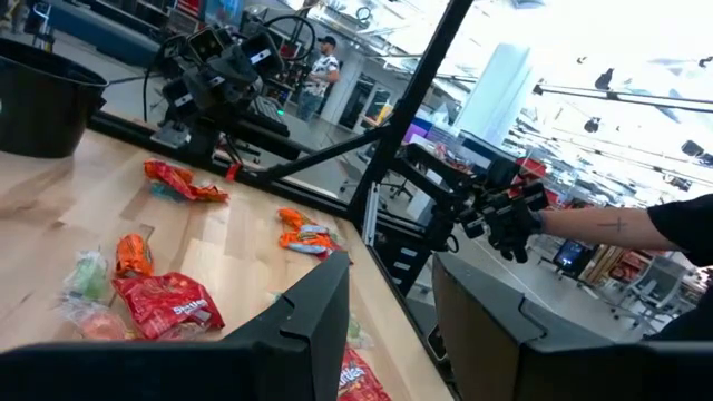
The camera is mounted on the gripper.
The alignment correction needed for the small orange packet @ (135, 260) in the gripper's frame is 23 cm to the left and 12 cm down.
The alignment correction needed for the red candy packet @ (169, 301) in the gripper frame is 18 cm to the left and 14 cm down.
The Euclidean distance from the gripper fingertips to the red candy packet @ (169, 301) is 28 cm.
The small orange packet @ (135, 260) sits 34 cm from the gripper's fingertips.
